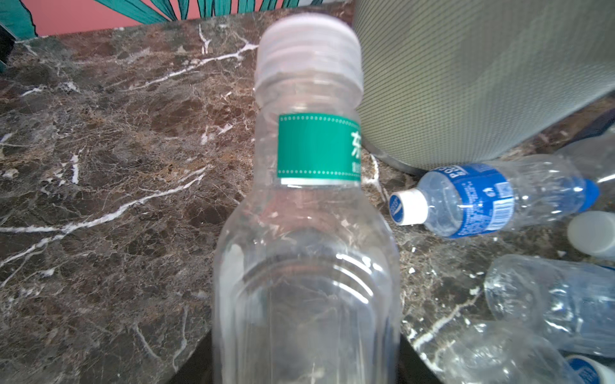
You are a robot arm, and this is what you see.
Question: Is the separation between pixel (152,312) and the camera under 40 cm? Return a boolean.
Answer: True

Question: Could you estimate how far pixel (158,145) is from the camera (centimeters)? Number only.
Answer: 27

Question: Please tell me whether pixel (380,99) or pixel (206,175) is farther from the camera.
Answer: pixel (206,175)

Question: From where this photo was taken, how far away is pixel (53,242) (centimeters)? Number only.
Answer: 22

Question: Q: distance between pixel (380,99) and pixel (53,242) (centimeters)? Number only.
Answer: 36

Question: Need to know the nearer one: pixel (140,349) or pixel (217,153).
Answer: pixel (140,349)

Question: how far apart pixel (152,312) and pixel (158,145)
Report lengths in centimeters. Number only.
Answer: 18

